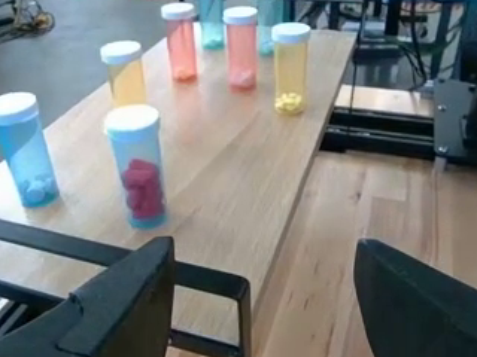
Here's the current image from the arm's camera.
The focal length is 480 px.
1. If the blue-filled bottle at column 12, row 112 were slid to the yellow bottle at column 122, row 52, which way would it move in the image, down or up?
(a) down
(b) up
b
2. In comparison with the blue-filled bottle at column 12, row 112, is the yellow bottle at column 122, row 52 positioned left or right in the photo?
(a) left
(b) right
b
3. After a forward step of 0.32 meters, would the gripper's fingertips sit short of the blue-filled bottle at column 12, row 112?
(a) Yes
(b) No
b
